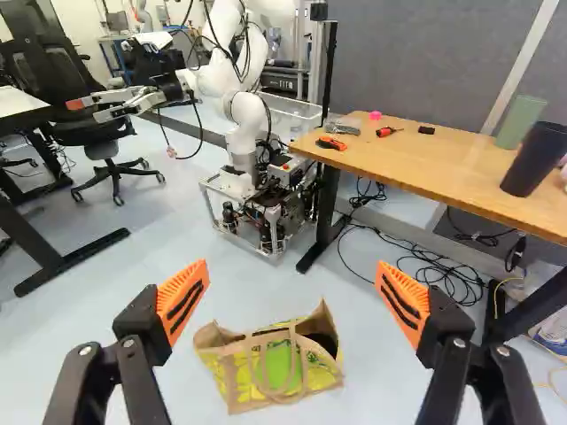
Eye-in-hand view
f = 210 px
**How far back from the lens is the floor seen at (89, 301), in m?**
I'd estimate 1.069 m.

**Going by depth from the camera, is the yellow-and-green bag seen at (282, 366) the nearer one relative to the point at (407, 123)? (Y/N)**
Y.

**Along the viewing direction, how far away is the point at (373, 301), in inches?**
The point at (373, 301) sits about 42.7 in away.

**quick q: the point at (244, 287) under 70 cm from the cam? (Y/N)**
N.

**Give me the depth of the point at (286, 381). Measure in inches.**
That's 29.6 in.

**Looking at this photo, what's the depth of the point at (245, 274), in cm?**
119.3 cm, roughly.

